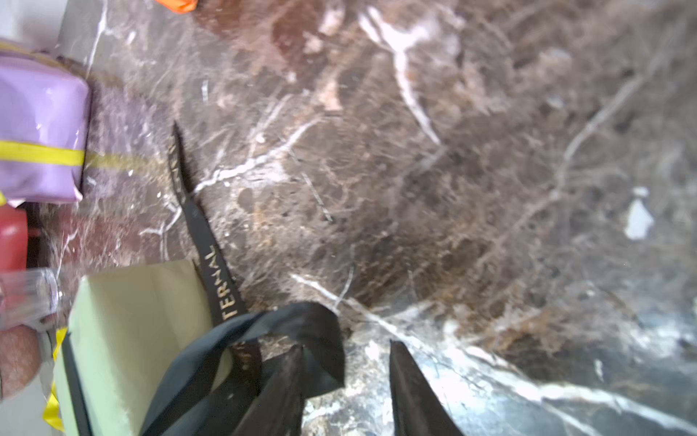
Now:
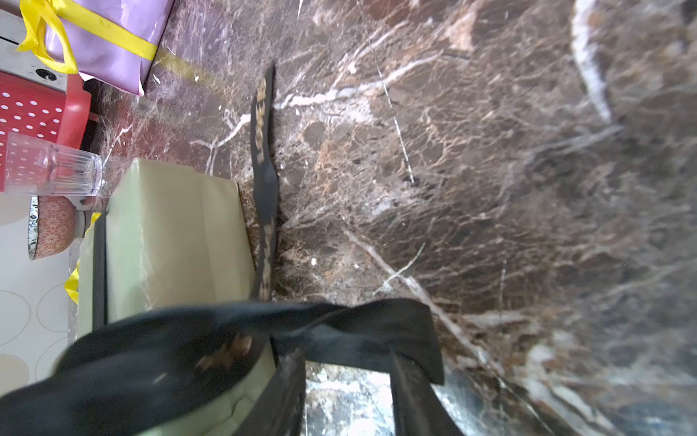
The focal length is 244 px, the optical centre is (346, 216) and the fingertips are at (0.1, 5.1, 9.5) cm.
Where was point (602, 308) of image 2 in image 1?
[475, 279]
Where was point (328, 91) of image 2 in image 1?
[247, 161]
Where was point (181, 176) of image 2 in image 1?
[132, 275]
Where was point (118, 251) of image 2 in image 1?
[87, 368]
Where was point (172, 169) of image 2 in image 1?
[122, 273]
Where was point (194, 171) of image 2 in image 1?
[145, 264]
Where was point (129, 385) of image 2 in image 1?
out of view
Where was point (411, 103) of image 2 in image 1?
[311, 158]
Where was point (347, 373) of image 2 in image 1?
[328, 397]
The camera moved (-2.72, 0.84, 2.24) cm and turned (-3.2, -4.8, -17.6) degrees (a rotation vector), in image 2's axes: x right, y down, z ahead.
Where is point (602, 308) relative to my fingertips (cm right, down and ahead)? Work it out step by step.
Same point in image 1: (475, 279)
Lens distortion: small
Corrected for the turn = (475, 279) rotated by (3.2, 4.8, 17.6) degrees = (475, 307)
Parallax in x = 475 - 602 = -127 px
Pixels from centre = 475 - 346 = 129 px
Depth = (focal length * move right - pixels from centre * move ahead) / parallax = (244 * (-2.72) - 129 * 2.24) / (-127) = (-663.68 - 288.96) / (-127) = -952.64 / (-127) = 7.5 cm
Right of the camera = (x - centre x) * depth / focal length = (602 - 346) * 7.5 / 244 = 7.9 cm
Down from the camera = (y - centre y) * depth / focal length = (308 - 216) * 7.5 / 244 = 2.8 cm
Offset = (right, down, depth) - fingertips = (7.9, 2.8, 7.5) - (0.1, 5.1, 9.5) = (7.8, -2.3, -2.0) cm
Between the fingers? no
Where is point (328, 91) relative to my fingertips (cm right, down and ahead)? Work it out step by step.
Same point in image 1: (247, 161)
Lens distortion: small
Corrected for the turn = (247, 161) rotated by (3.2, 4.8, 17.6) degrees = (291, 124)
Parallax in x = 291 - 328 = -37 px
Pixels from centre = 291 - 346 = -55 px
Depth = (focal length * move right - pixels from centre * move ahead) / parallax = (244 * (-2.72) - (-55) * 2.24) / (-37) = (-663.68 - (-123.2)) / (-37) = -540.48 / (-37) = 14.6 cm
Right of the camera ~ -1.1 cm
Down from the camera ~ -6.9 cm
Offset = (right, down, depth) - fingertips = (-1.1, -6.9, 14.6) - (0.1, 5.1, 9.5) = (-1.2, -12.0, 5.1) cm
Between the fingers? no
